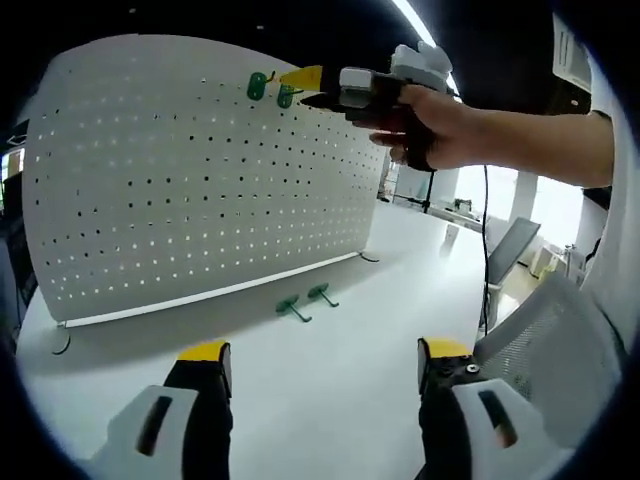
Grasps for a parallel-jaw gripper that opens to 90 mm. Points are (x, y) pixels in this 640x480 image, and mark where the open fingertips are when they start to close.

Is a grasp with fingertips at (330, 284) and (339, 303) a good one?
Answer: No

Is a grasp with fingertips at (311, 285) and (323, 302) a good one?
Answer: Yes

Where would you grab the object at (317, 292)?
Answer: [[311, 285], [328, 300]]

